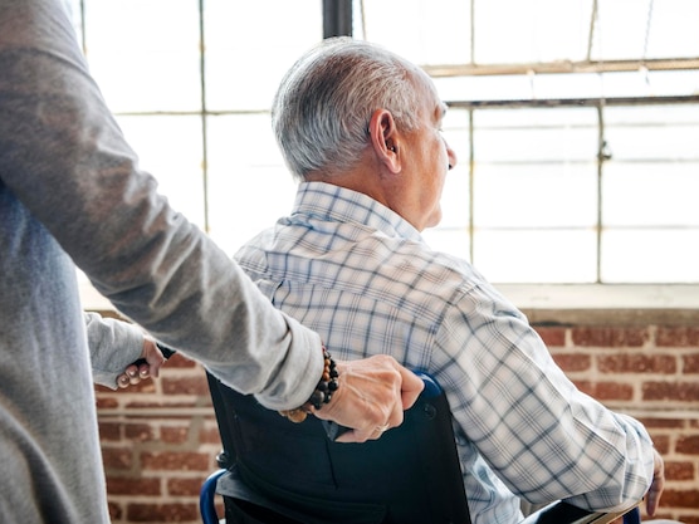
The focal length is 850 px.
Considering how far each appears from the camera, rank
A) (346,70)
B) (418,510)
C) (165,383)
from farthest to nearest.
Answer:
(165,383) → (346,70) → (418,510)

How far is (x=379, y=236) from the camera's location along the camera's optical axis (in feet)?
4.76

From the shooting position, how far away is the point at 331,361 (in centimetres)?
93

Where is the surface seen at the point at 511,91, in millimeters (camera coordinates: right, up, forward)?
(605, 640, 3174)

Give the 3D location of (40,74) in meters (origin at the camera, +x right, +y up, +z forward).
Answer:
(-0.27, 0.17, 0.76)

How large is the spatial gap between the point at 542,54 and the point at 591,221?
0.66 meters

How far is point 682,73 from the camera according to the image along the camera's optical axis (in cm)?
315

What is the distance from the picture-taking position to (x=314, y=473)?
1292 millimetres

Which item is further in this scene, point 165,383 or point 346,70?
point 165,383

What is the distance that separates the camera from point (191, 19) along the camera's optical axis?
3282mm

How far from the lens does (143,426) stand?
3.11 meters

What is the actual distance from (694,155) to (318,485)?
7.69 ft

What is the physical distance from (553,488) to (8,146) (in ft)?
3.19

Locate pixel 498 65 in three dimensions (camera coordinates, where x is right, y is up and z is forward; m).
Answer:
(0.56, 0.74, 3.21)

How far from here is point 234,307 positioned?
838 millimetres

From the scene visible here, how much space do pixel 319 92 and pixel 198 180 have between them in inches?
73.8

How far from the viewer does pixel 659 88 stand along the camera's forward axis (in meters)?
3.13

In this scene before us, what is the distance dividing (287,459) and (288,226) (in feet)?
1.48

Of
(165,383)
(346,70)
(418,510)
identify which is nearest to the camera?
(418,510)

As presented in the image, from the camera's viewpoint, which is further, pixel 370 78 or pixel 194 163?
pixel 194 163

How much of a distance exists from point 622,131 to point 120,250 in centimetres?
268

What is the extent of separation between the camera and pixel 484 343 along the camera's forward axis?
1276 millimetres

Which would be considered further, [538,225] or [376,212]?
[538,225]
